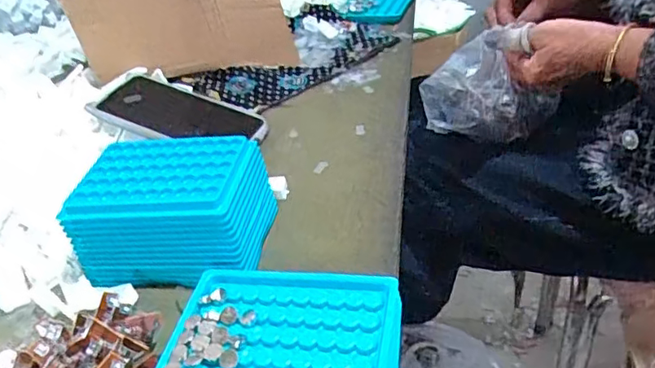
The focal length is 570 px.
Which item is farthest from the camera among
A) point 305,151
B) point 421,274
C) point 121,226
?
point 421,274

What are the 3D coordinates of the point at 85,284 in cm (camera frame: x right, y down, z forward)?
(-18.3, 7.6, 43.4)

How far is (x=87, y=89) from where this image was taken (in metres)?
0.641

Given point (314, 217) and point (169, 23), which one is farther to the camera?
point (169, 23)

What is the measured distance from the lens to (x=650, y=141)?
586mm

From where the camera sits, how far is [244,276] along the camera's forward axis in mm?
384

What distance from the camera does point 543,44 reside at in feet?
1.876

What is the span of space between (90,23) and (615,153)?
1.909 ft

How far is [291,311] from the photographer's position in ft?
1.171

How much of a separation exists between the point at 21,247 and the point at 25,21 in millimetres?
568

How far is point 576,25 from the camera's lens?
55.5 cm

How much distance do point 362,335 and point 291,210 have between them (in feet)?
0.559

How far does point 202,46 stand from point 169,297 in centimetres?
31.8

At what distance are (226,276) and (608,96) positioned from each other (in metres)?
0.458

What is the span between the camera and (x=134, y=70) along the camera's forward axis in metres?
0.641

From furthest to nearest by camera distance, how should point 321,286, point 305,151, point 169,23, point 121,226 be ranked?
point 169,23
point 305,151
point 121,226
point 321,286

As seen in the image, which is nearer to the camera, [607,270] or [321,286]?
[321,286]

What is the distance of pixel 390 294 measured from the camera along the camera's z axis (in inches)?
13.99

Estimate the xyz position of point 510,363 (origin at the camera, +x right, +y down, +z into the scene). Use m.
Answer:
(0.360, 0.354, 1.126)

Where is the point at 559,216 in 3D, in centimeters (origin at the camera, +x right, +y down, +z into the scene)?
(25.3, 3.6, 62.4)

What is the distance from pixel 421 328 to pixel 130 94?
0.672m

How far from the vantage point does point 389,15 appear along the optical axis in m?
0.782

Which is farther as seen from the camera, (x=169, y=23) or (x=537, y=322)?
(x=537, y=322)
